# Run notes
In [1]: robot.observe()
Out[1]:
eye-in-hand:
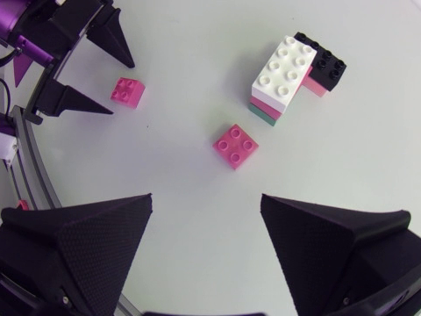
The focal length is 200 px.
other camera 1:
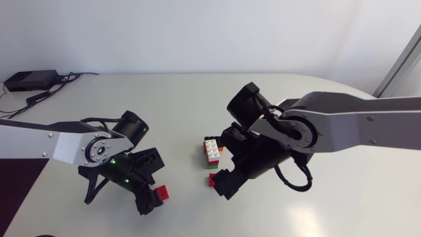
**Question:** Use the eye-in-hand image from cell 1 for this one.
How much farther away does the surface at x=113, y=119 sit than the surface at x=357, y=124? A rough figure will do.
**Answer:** 2 inches

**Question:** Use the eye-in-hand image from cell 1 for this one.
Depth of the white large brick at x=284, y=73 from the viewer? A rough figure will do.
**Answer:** 5 inches

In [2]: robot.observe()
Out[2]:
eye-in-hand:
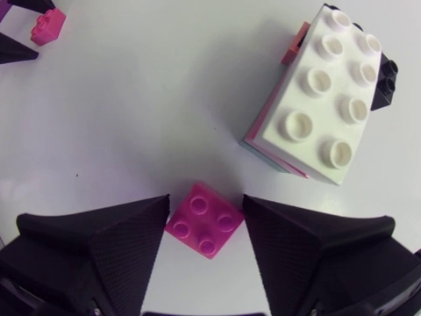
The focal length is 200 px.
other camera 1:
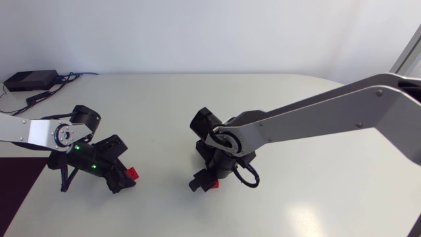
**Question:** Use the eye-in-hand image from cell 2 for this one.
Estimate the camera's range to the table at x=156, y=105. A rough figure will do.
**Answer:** 5 inches

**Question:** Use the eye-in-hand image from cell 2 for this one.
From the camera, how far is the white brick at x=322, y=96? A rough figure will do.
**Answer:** 2 inches

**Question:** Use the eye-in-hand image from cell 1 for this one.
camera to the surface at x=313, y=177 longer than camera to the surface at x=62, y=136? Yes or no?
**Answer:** no

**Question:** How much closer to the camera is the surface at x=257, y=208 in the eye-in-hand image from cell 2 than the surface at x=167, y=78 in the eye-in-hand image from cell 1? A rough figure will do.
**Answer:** 5 inches

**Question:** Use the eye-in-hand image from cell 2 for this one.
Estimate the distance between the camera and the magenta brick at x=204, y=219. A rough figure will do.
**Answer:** 4 inches

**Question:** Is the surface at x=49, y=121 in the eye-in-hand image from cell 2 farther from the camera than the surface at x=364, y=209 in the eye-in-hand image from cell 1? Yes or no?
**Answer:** no

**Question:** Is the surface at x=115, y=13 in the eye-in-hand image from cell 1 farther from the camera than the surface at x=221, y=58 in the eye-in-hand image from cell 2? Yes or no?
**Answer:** yes

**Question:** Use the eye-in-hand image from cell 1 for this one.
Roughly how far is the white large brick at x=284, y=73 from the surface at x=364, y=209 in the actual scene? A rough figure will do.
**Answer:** 7 inches

